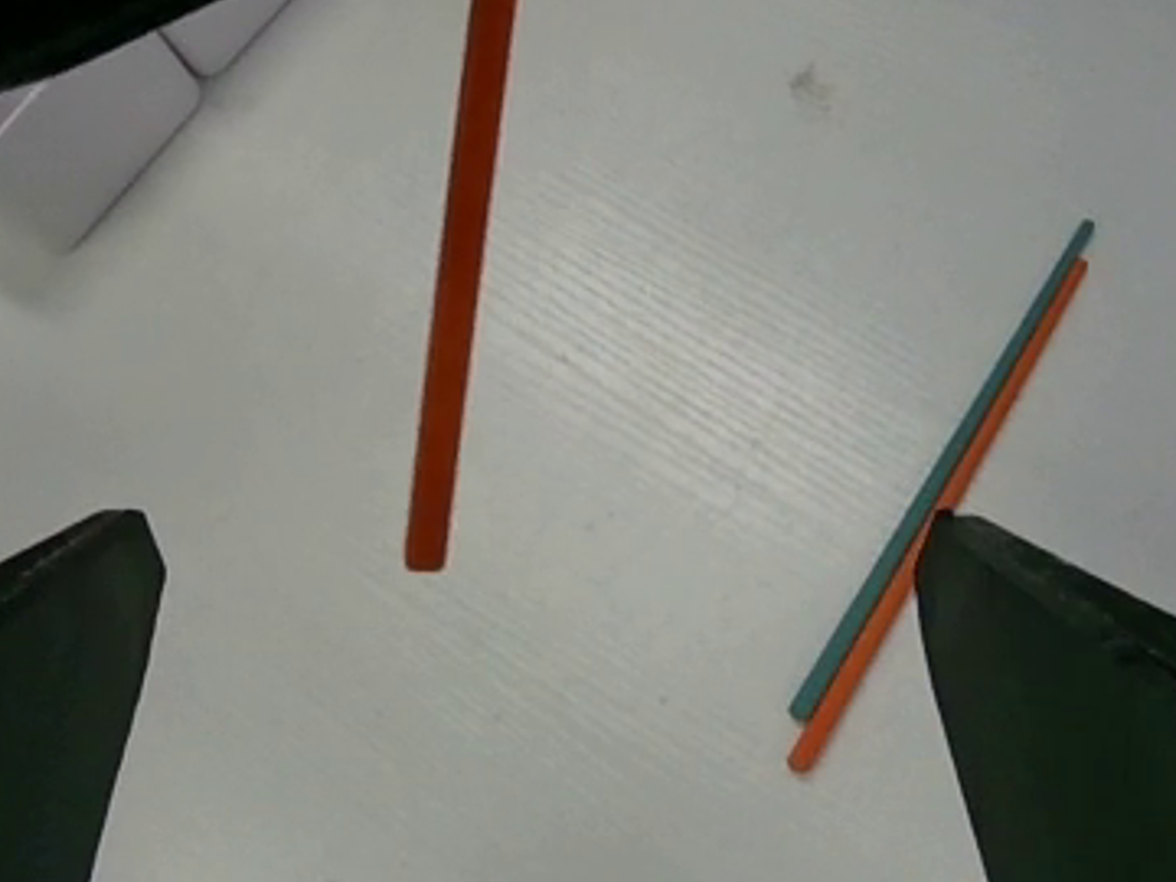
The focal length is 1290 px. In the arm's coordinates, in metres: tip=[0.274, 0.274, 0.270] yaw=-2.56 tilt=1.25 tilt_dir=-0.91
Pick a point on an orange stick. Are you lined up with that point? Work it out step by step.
Orange stick: at (818, 733)
Where the gripper would land, going straight down: (738, 755)
Gap right in the picture ≈ 0.025 m
Gap up in the picture ≈ 0.006 m
Picture right, in the arm's axes = (cos(yaw), sin(yaw)) = (cos(-2.56), sin(-2.56)) = (-0.836, -0.549)
Picture up, in the arm's axes = (-sin(yaw), cos(yaw)) = (0.549, -0.836)
Move = gap right · picture right + gap up · picture up = 0.025 · (-0.836, -0.549) + 0.006 · (0.549, -0.836) = (-0.018, -0.019) m
Target = tip + move = (0.274, 0.274) + (-0.018, -0.019) = (0.256, 0.255) m
Length of the move = √((-0.018)² + (-0.019)²) = 0.026 m
Lined up (within 0.02 m)? 0.026 ≥ 0.02, so no
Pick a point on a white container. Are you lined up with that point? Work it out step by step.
White container: at (50, 151)
Where the gripper would land, going straight down: (738, 755)
Gap right in the picture ≈ -0.235 m
Gap up in the picture ≈ 0.216 m
Picture right, in the arm's axes = (cos(yaw), sin(yaw)) = (cos(-2.56), sin(-2.56)) = (-0.836, -0.549)
Picture up, in the arm's axes = (-sin(yaw), cos(yaw)) = (0.549, -0.836)
Move = gap right · picture right + gap up · picture up = -0.235 · (-0.836, -0.549) + 0.216 · (0.549, -0.836) = (0.315, -0.052) m
Target = tip + move = (0.274, 0.274) + (0.315, -0.052) = (0.589, 0.222) m
Length of the move = √(0.315² + (-0.052)²) = 0.319 m
Lined up (within 0.02 m)? 0.319 ≥ 0.02, so no
